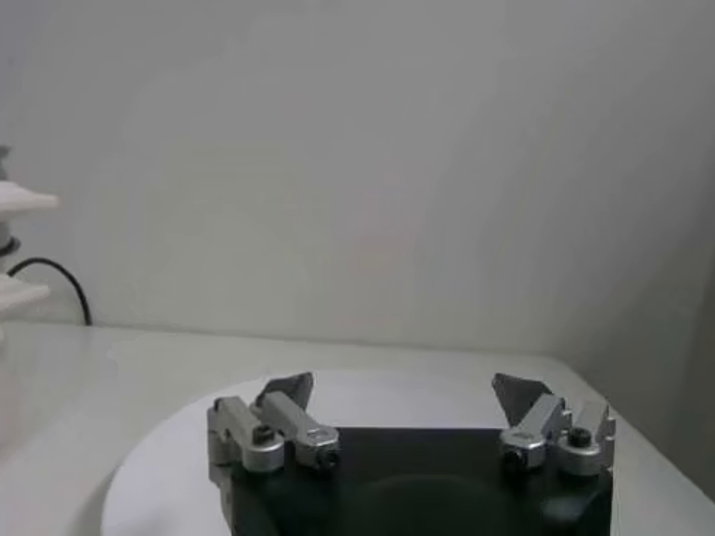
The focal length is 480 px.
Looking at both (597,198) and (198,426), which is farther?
(597,198)

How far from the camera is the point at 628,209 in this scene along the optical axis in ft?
1.964

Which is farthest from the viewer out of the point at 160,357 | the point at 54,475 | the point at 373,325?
the point at 373,325

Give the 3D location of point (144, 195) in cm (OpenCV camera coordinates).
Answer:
(-26.6, -9.0, 61.1)

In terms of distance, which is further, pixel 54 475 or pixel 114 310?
pixel 114 310

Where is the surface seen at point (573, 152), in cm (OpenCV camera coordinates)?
(27.3, -14.6, 58.7)

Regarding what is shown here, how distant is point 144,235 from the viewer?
620mm

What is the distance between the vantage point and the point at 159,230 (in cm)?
61.9

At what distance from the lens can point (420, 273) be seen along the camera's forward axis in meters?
0.621

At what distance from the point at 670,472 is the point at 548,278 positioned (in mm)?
287

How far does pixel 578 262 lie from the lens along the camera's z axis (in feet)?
2.015

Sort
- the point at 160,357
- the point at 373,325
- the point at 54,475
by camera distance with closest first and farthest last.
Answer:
the point at 54,475 → the point at 160,357 → the point at 373,325

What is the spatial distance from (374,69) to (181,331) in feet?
1.364

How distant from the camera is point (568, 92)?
57.4 centimetres

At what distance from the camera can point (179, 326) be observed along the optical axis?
2.100 ft

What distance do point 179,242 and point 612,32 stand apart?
59.5 centimetres

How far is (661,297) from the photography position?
62.1 cm

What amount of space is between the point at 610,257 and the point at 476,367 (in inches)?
9.20

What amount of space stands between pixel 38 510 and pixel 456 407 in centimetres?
33.6

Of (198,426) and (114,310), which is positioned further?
(114,310)

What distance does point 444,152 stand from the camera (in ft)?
1.940

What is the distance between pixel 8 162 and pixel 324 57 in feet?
1.357

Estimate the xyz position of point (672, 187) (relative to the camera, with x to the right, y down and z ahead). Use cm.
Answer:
(40.7, -10.4, 59.2)
